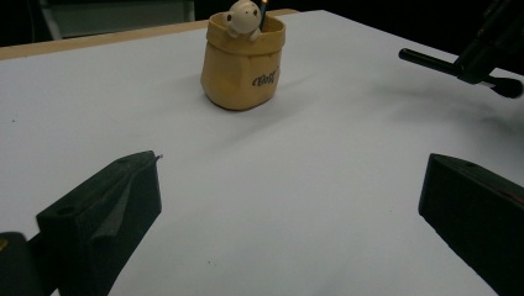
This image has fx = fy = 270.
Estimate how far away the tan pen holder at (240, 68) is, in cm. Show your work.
Physical span ≈ 7.5 cm
Edge pixels: (205, 57), (279, 67)
Span in the image = √((279 − 205)² + (67 − 57)²) = 75 px
Distance from the camera = focal length × physical span / span in the image = 270 × 7.5 / 75 = 27.0 cm
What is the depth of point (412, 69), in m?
0.422
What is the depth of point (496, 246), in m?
0.064
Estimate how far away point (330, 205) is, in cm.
19.9
